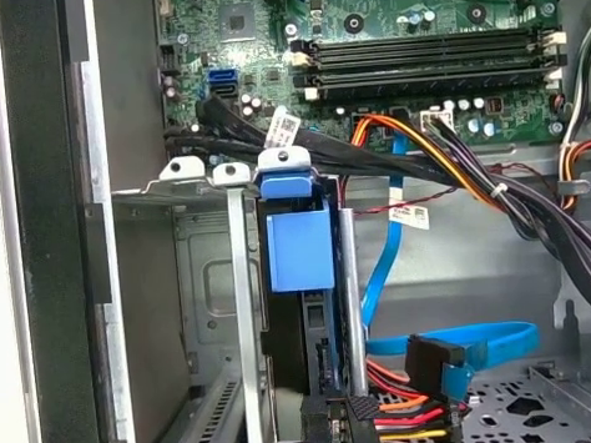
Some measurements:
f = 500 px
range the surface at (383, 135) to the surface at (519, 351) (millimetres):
144
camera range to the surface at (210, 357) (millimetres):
321
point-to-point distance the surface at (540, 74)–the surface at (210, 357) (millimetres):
264
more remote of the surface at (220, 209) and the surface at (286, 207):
surface at (220, 209)
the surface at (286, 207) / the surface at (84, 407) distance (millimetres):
89
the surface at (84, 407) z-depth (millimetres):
152
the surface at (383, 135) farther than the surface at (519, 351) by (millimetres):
99
